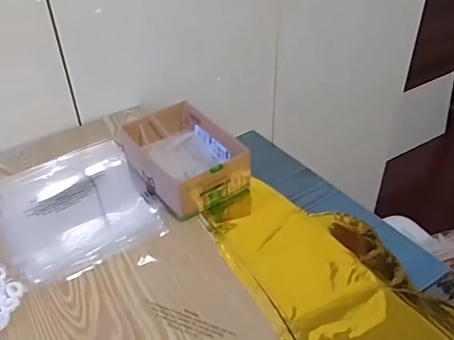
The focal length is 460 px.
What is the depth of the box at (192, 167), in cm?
70.4
